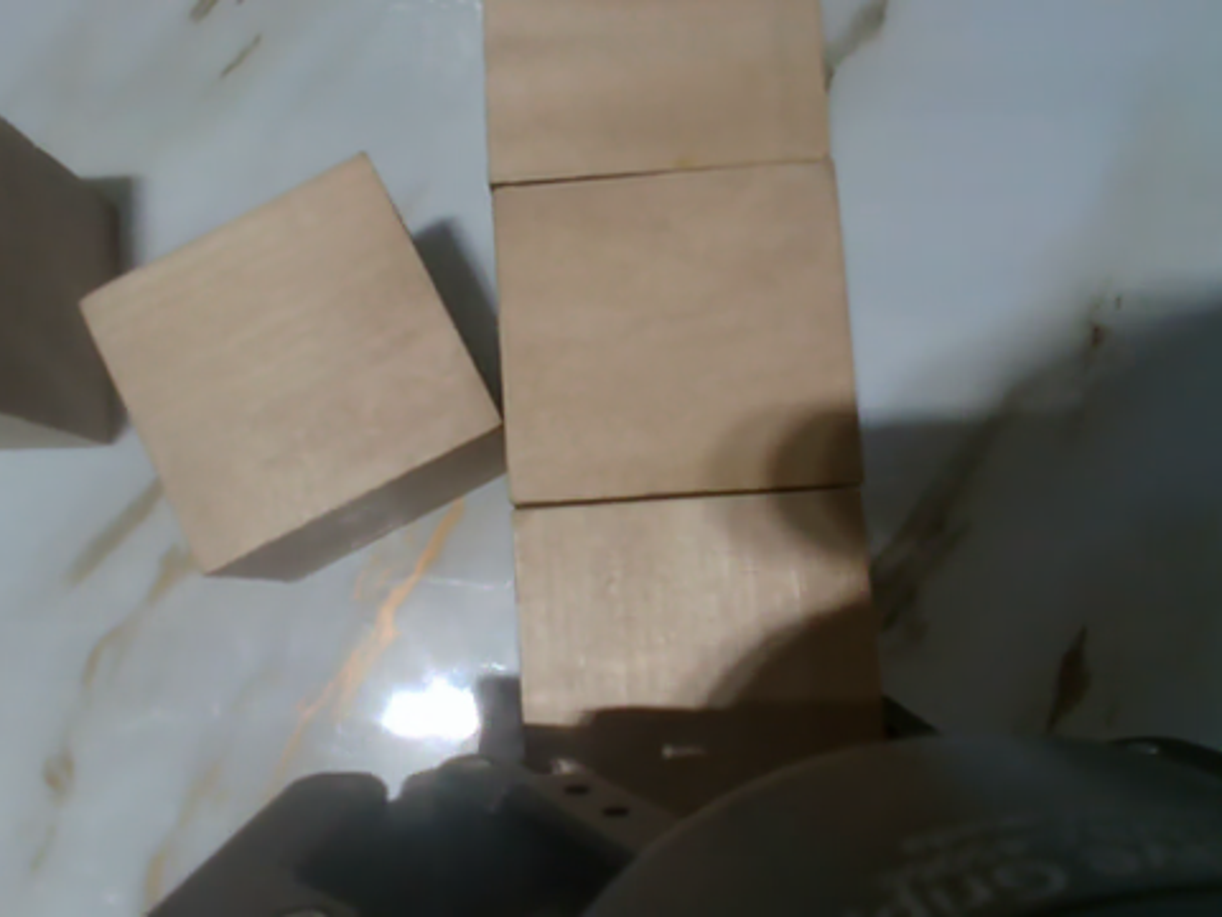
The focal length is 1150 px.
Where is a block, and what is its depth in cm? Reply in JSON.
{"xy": [311, 408], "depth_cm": 20.6}
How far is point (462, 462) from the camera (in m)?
0.218
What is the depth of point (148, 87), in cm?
28.1
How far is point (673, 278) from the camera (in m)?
0.202
